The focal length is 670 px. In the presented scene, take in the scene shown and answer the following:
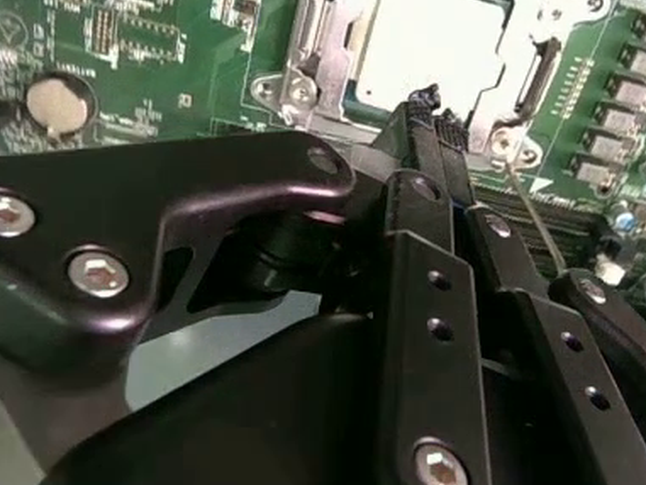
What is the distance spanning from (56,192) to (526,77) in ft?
0.546

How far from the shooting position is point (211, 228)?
3.72 inches

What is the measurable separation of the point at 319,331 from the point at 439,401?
0.019 m

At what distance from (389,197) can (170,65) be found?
0.134 m

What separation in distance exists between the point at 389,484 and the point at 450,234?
5.6 cm

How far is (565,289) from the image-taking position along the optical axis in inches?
4.57

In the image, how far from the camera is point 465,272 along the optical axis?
9.8 cm

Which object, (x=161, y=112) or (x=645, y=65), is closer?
(x=645, y=65)

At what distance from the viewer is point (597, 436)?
7.8cm

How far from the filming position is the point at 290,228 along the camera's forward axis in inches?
4.21

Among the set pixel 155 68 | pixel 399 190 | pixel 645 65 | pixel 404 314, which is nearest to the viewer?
pixel 404 314

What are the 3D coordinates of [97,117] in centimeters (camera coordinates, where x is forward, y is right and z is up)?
(23.5, -7.8, 4.4)

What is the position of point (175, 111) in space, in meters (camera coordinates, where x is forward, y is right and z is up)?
(0.231, -0.050, 0.045)

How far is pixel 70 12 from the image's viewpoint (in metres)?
0.214

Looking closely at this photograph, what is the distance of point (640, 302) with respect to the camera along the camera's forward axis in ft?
0.865

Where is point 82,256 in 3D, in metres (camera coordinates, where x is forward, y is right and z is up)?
(0.074, -0.026, -0.001)

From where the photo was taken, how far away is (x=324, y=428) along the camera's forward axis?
74mm

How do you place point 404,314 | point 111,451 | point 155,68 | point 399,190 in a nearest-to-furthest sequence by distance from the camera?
point 111,451 → point 404,314 → point 399,190 → point 155,68

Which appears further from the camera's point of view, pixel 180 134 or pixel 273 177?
pixel 180 134

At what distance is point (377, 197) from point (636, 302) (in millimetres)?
188

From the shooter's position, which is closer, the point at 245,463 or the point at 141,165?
the point at 245,463

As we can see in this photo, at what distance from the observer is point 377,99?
214mm

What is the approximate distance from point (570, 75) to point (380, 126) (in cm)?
6.5
